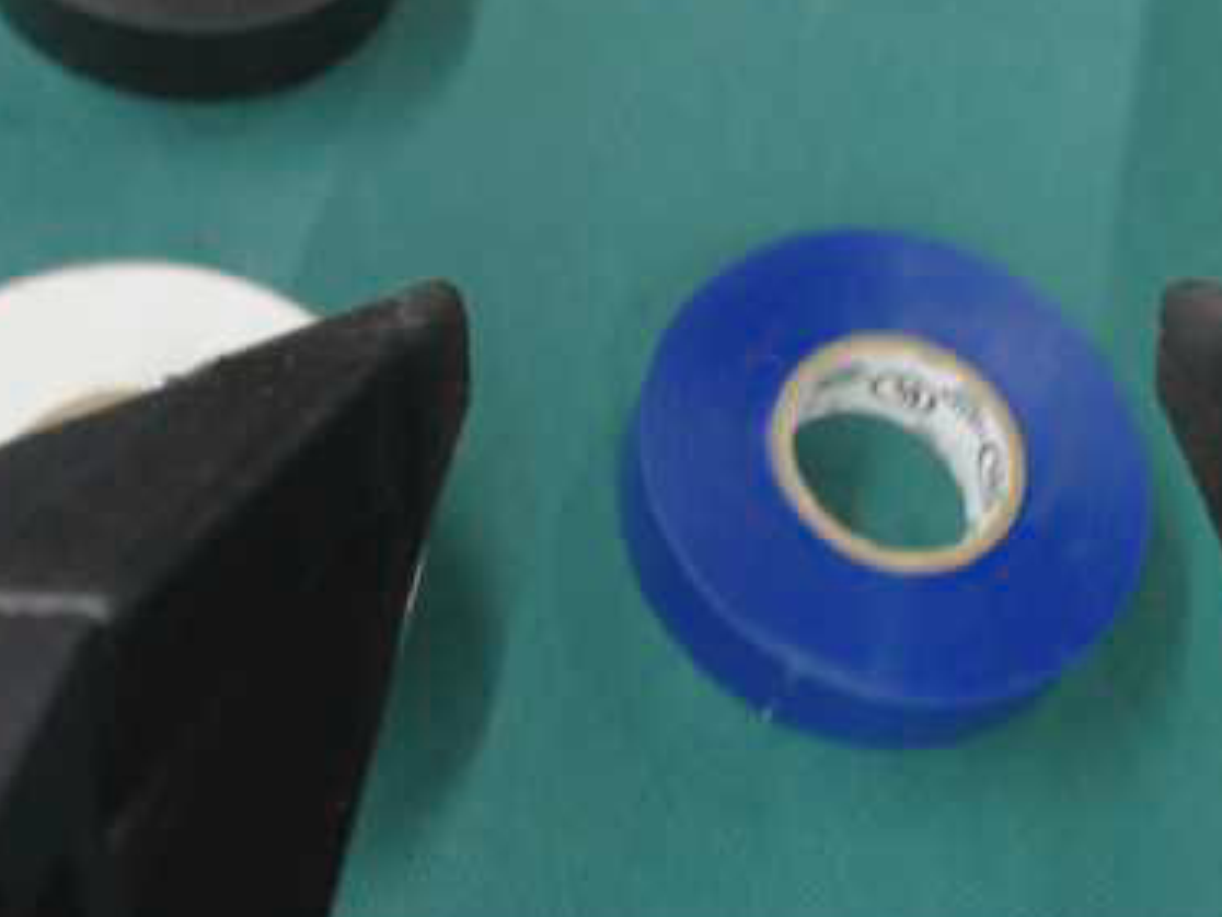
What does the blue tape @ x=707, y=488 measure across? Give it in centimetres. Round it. It's about 8 cm across.
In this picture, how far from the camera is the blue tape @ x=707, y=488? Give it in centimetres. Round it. Roughly 29 cm from the viewpoint.
